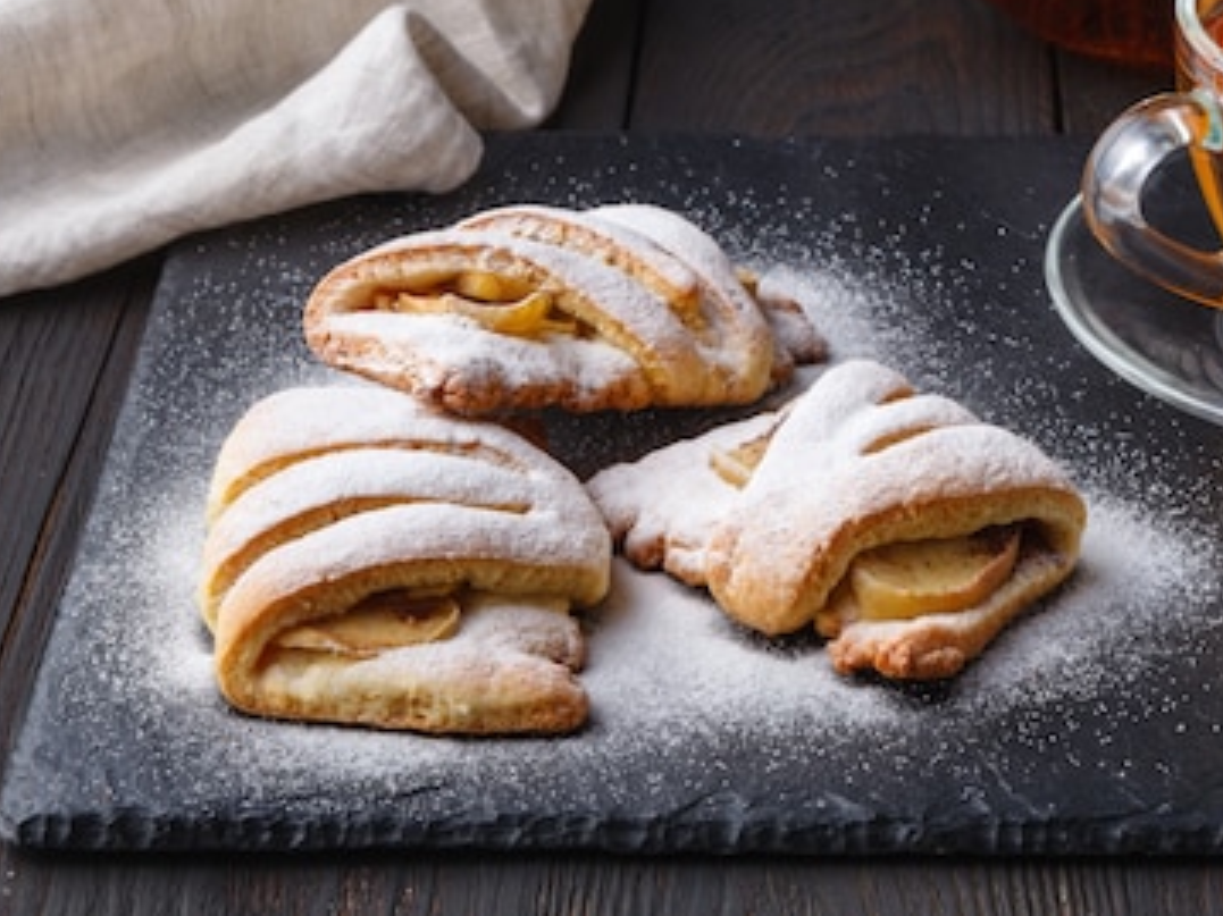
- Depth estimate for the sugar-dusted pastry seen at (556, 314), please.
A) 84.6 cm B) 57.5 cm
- A
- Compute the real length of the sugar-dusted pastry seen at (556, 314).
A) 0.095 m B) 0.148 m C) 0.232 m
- A
